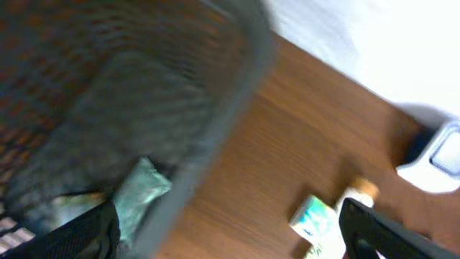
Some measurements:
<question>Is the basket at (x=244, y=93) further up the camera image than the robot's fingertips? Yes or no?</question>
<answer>yes</answer>
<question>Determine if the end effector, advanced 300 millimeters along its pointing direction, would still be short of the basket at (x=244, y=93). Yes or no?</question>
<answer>no</answer>
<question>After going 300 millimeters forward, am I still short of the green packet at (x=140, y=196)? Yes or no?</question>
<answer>no</answer>
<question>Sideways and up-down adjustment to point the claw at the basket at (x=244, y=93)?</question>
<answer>13 millimeters right; 12 millimeters up</answer>
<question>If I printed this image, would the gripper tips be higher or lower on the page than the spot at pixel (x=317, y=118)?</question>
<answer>lower</answer>
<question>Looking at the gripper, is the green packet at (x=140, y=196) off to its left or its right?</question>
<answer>left</answer>
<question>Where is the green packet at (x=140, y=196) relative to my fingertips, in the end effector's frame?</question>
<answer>140 millimeters left; 179 millimeters down; 208 millimeters forward</answer>
